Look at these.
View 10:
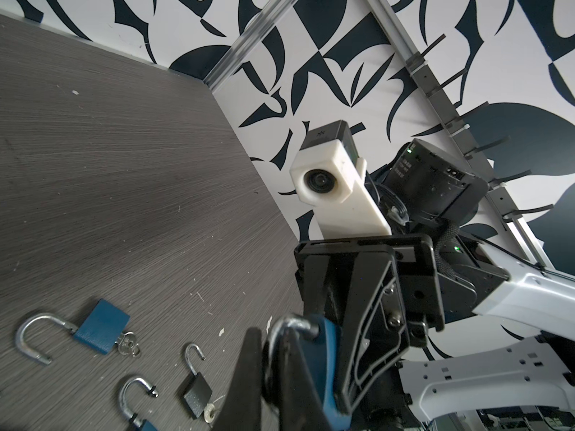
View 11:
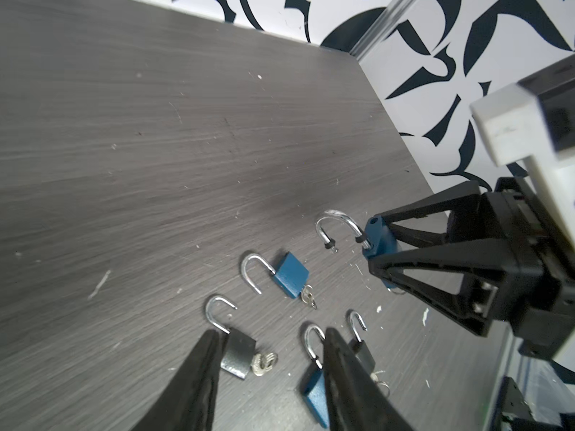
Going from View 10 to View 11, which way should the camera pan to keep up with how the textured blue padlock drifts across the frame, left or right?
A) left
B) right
B
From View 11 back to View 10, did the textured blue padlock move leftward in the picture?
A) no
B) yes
B
